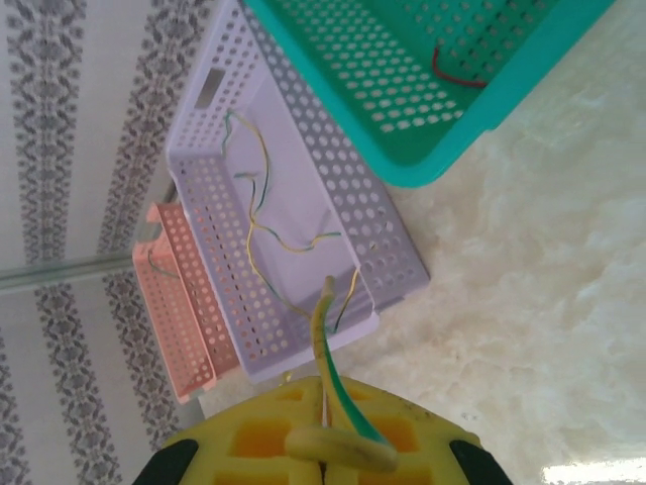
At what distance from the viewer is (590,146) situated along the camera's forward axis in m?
0.24

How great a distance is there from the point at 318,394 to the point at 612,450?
0.927 feet

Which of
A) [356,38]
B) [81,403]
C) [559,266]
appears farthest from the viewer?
[81,403]

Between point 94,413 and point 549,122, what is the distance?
926mm

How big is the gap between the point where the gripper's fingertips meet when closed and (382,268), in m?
0.22

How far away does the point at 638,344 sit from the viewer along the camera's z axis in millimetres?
239

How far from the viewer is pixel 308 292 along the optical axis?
48.1 cm

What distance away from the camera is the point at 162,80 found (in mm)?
551

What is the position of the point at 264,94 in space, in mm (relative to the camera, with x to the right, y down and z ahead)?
(-71, -185, 482)

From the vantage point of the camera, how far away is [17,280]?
826 millimetres

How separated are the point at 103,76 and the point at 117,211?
34.8cm

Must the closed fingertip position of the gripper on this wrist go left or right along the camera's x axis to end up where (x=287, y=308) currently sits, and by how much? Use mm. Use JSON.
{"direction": "left", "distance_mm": 48}

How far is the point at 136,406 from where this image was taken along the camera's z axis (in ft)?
2.78

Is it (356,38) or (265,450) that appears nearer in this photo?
(265,450)

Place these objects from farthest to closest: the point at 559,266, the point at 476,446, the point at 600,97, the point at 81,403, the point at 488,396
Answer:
the point at 81,403
the point at 488,396
the point at 559,266
the point at 600,97
the point at 476,446

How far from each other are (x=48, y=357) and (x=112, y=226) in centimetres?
29.5

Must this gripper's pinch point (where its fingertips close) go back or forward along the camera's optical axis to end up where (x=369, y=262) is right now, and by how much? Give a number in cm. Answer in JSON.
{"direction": "forward", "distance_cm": 21.0}

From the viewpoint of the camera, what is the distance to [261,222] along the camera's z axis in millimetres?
534

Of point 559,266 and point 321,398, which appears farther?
point 559,266

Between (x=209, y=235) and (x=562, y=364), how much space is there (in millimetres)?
414

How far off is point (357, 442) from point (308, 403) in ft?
0.06

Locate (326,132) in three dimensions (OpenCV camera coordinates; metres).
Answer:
(0.003, -0.099, 0.346)

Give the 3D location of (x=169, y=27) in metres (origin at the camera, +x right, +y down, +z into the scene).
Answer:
(-0.190, -0.269, 0.484)

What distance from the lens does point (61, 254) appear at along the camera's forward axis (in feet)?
2.78

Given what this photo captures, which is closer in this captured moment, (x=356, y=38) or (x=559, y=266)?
(x=559, y=266)

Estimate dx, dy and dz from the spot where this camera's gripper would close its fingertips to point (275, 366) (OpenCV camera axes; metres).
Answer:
(-0.051, 0.089, 0.321)

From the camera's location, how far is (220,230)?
1.748 ft
